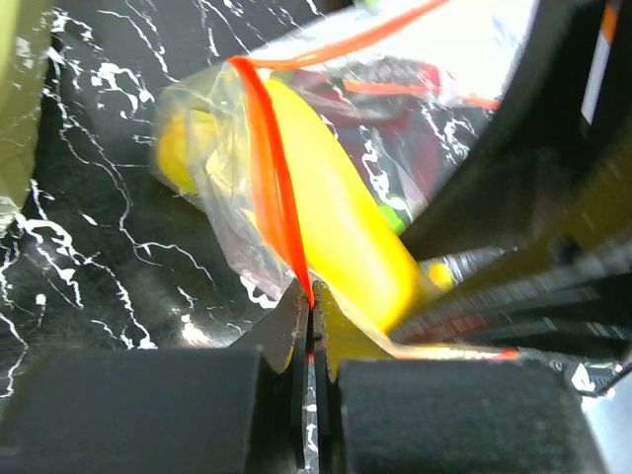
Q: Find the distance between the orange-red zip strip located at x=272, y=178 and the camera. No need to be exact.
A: It's 14 cm away.
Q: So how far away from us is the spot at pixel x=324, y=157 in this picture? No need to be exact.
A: It's 14 cm away.
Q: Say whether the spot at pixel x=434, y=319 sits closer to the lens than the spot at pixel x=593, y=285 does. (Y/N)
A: N.
